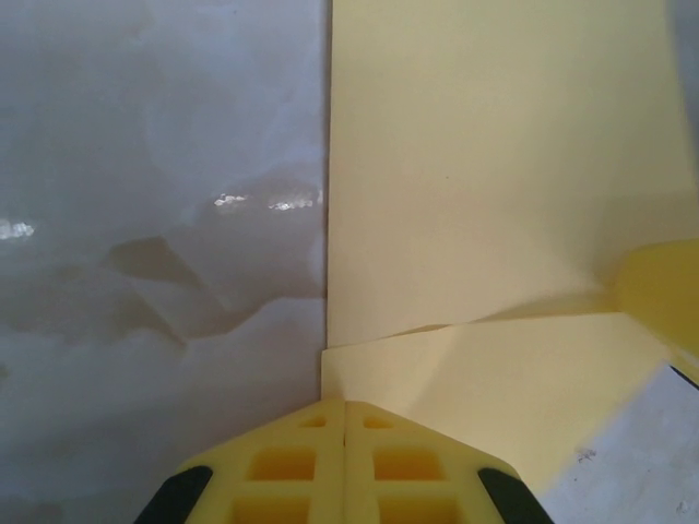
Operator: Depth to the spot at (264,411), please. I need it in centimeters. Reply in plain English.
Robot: Seen from the camera, the spot at (264,411) lies at a depth of 8.7 cm.
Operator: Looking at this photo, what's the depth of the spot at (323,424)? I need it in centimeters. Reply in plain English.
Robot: In this image, the depth of the spot at (323,424) is roughly 8.0 cm.
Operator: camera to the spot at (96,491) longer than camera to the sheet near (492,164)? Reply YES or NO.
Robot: NO
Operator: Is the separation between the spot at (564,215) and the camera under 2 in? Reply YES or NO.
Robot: NO
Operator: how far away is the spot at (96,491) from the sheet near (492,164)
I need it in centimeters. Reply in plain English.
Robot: The estimated distance from the spot at (96,491) to the sheet near (492,164) is 10.5 cm.
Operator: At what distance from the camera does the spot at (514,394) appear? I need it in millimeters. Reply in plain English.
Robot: The distance between the lens and the spot at (514,394) is 119 mm.
